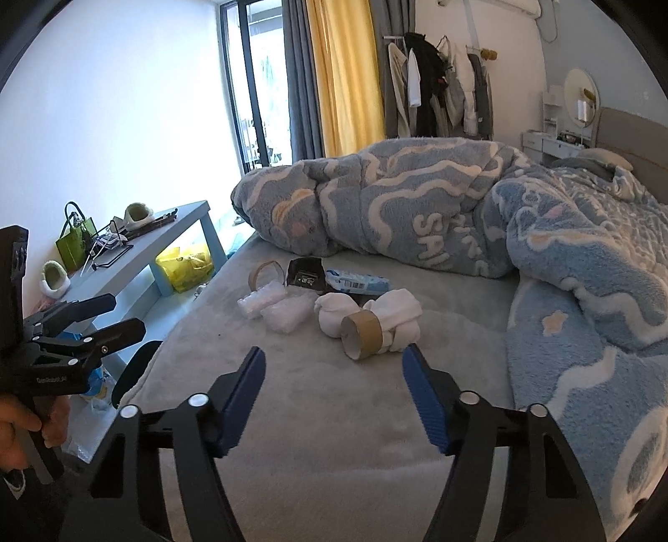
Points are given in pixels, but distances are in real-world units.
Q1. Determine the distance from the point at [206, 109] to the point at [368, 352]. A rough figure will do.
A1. Just about 7 feet.

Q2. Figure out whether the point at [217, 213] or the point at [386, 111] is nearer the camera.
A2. That's the point at [386, 111].

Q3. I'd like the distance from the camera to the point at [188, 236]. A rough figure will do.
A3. 4 feet, roughly.

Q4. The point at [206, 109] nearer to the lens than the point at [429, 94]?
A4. No

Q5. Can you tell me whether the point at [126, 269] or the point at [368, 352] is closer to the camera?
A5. The nearer one is the point at [368, 352].

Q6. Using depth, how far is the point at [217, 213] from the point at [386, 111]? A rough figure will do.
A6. It's about 5 feet.

